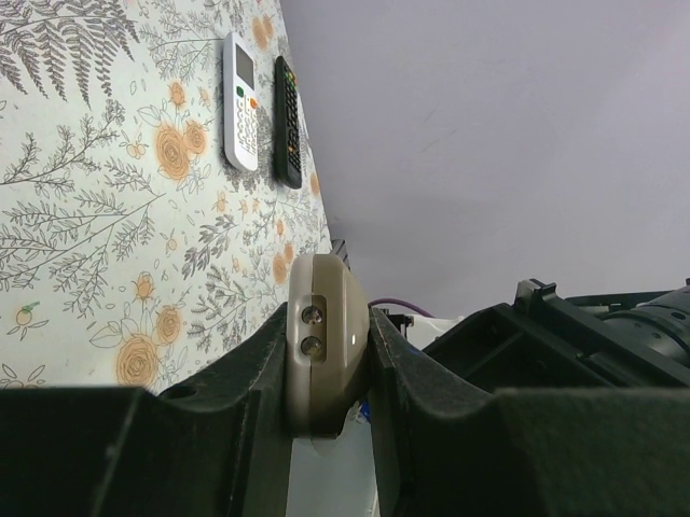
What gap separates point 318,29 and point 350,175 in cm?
23.8

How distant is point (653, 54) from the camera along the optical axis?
1.931 feet

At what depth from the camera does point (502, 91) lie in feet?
2.13

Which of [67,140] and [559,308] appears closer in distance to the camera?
[559,308]

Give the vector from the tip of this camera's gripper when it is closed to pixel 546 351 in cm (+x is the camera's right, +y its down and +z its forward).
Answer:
(9.4, 2.1, 3.5)

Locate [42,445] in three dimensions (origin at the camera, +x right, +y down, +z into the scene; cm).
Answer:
(-2.2, 1.4, 3.1)

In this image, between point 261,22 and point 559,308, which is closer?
point 559,308

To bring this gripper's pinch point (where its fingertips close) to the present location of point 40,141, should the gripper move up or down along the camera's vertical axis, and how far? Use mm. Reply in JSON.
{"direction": "up", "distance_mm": 87}

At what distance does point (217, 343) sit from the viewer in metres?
0.39

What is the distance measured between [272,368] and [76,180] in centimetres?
23.4

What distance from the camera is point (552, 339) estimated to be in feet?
0.62

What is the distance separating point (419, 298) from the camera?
0.83 meters

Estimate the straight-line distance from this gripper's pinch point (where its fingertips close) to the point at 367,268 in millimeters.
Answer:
682

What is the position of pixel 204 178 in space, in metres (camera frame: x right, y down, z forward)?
(-0.123, -0.078, 0.393)

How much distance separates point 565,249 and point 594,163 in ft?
0.49

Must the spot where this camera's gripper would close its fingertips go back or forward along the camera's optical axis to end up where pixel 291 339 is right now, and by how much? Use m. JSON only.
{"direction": "back", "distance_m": 0.045}

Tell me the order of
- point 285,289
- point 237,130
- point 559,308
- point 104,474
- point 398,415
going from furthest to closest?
1. point 285,289
2. point 237,130
3. point 559,308
4. point 398,415
5. point 104,474

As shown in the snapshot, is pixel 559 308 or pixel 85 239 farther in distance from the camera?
pixel 85 239

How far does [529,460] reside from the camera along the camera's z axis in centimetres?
3.1

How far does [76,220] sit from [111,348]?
0.276ft

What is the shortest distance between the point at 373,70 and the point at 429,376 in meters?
0.68

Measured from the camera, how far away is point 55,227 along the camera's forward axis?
0.24 metres

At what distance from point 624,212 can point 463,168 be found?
270mm

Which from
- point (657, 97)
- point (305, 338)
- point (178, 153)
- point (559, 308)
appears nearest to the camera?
point (305, 338)

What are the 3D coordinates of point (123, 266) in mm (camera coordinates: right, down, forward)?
(-146, 3, 288)

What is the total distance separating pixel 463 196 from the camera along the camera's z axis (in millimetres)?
730

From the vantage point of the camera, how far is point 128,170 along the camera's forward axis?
0.987 feet
